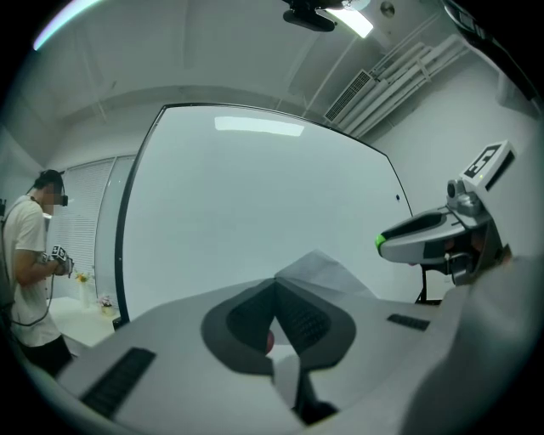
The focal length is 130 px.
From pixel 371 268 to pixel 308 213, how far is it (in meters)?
0.259

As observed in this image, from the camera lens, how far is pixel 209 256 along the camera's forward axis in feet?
0.636

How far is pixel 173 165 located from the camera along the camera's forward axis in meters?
0.217

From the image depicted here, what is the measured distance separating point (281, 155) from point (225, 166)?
0.481 feet

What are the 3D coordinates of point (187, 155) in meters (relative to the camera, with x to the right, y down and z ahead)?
(-0.185, -0.133, 0.232)

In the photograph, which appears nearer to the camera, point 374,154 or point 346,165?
point 346,165

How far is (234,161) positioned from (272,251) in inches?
8.14

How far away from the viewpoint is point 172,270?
16.7cm

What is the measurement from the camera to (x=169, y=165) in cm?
21.3

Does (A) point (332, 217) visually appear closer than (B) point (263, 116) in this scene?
Yes

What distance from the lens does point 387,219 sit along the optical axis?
396mm

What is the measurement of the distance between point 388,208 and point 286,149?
1.573ft

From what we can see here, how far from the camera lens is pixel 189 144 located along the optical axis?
241 millimetres

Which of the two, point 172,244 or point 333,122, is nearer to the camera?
point 172,244

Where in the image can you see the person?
(33,254)

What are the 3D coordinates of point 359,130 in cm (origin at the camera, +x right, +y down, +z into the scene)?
(130.3, -129.1, 148.7)

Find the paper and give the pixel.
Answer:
[327, 274]

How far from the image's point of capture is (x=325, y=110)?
1637 mm

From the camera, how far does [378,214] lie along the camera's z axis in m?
0.383
